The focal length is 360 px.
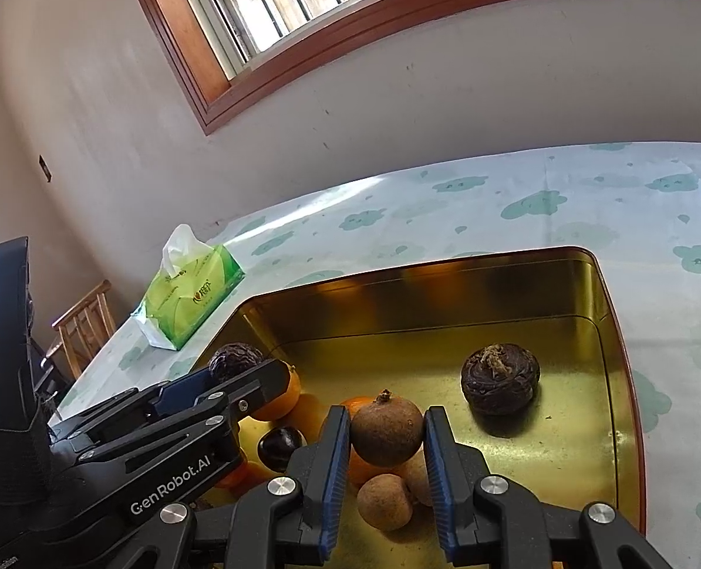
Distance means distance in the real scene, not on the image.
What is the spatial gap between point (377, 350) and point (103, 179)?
164.6 cm

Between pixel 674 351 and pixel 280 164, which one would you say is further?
pixel 280 164

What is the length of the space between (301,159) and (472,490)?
0.769m

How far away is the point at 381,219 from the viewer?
0.406m

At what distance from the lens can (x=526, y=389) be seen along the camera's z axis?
140mm

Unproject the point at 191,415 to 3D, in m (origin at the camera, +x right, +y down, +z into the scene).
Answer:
(-0.062, 0.048, 0.122)

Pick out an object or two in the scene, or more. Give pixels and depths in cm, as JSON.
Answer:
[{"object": "small brown fruit", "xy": [384, 501], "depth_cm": 12.4}, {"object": "wooden chair", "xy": [86, 325], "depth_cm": 108.8}, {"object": "round brown fruit", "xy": [387, 432], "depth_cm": 10.5}]

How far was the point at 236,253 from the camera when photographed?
0.553 m

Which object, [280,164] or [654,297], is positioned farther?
[280,164]

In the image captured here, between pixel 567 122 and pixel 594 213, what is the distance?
0.961ft

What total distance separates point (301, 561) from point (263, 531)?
1.2cm

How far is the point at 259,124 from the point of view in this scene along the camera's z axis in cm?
74.5

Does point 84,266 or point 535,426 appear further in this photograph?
point 84,266

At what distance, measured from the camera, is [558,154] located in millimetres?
365

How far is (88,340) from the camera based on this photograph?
1089 mm

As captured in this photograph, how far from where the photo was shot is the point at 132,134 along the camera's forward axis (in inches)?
39.27

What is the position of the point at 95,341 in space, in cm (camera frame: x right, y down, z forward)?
(-96.0, 17.6, 109.3)

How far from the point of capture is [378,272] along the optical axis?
208mm
